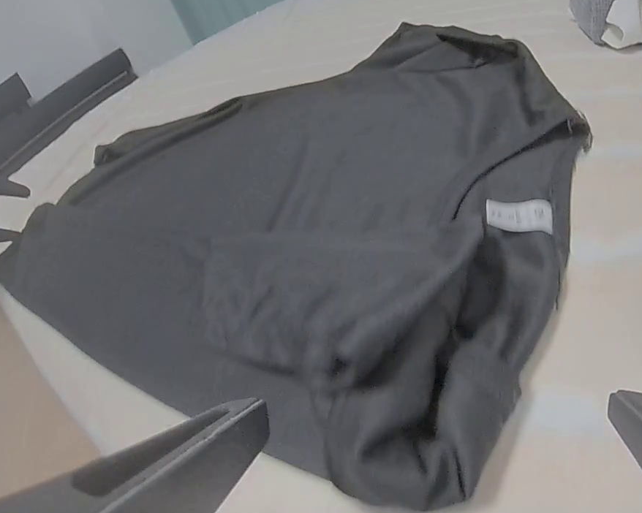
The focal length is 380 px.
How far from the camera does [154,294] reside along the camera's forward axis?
0.241 m

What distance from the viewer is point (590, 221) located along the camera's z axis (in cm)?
14.6

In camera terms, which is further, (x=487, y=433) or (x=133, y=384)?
(x=133, y=384)

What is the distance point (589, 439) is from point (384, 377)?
0.226ft

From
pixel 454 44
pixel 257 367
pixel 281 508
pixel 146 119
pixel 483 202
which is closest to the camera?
pixel 281 508

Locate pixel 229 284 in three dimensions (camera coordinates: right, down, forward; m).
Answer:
(-0.047, 0.015, 0.200)

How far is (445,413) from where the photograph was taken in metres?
0.112

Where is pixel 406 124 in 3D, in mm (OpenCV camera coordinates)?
(61, -98, 266)

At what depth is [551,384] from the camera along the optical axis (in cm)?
11.0

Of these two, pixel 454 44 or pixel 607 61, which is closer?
pixel 607 61

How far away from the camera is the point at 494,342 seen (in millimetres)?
123

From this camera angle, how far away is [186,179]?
0.358 meters

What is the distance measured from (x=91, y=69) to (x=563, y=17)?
102.05 inches

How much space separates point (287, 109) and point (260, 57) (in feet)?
1.211

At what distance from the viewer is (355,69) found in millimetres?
375

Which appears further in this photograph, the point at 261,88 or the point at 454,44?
the point at 261,88

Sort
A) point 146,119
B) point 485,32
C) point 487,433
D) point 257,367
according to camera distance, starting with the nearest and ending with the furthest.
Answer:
point 487,433 < point 257,367 < point 485,32 < point 146,119

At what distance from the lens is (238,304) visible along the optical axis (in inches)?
7.40

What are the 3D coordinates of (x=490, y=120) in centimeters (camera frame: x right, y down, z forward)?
(11.0, -9.1, 22.5)

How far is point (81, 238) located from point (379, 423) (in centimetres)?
36.4

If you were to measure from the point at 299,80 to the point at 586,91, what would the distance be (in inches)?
13.54

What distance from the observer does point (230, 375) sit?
169mm

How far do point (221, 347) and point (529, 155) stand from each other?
19.5cm
